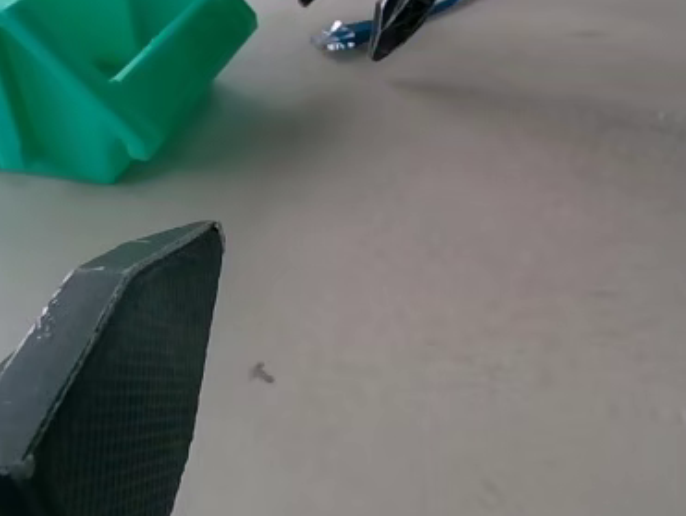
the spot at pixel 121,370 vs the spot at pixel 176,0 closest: the spot at pixel 121,370
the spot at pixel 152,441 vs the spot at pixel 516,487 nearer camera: the spot at pixel 152,441
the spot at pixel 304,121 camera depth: 0.331 m
